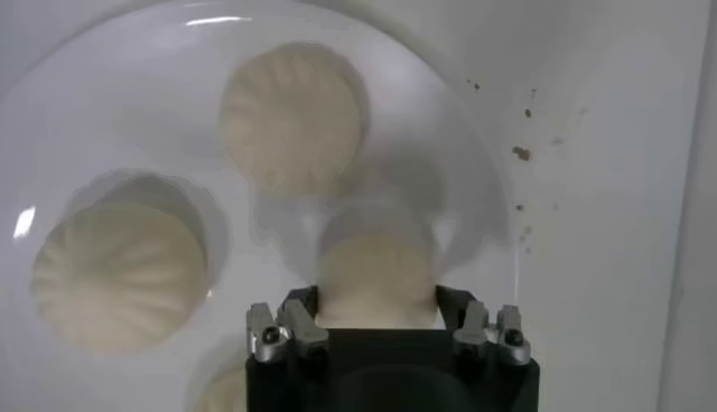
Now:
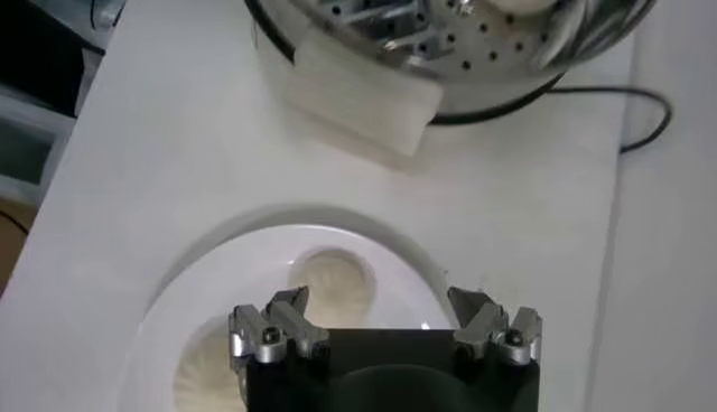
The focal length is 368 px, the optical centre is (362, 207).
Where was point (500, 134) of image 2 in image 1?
out of view
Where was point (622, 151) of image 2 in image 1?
out of view
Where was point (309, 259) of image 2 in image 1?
[252, 69]
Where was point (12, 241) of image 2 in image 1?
out of view
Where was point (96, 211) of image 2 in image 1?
out of view
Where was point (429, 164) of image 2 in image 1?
out of view
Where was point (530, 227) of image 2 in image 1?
[597, 16]
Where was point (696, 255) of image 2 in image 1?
out of view
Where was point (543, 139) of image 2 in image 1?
out of view
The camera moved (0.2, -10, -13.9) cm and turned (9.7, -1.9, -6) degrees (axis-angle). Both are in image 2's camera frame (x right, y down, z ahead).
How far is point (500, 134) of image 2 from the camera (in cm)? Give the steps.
Same point in image 1: out of view, so can't triangulate
Depth by eye ≈ 43.4 cm
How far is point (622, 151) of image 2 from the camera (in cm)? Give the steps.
Same point in image 1: out of view, so can't triangulate
Depth by eye ≈ 46.0 cm
